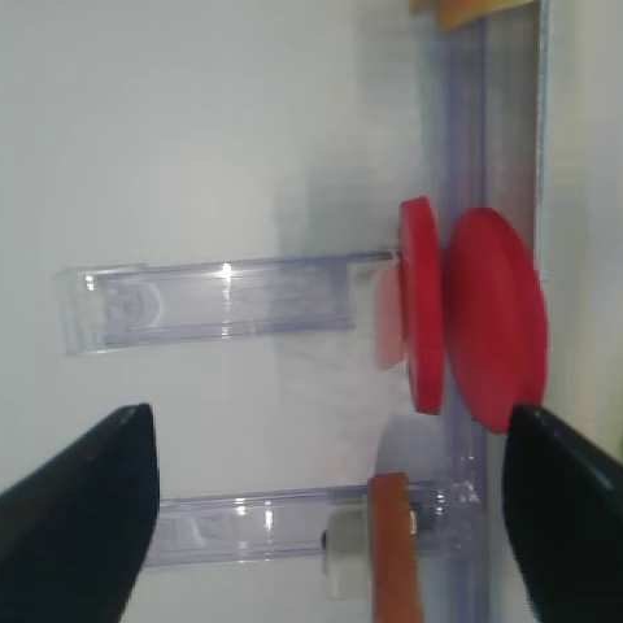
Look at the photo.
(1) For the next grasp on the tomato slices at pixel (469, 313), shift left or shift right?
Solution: right
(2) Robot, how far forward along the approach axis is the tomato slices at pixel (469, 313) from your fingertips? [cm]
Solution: 9.6
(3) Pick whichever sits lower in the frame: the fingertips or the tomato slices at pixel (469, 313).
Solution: the fingertips
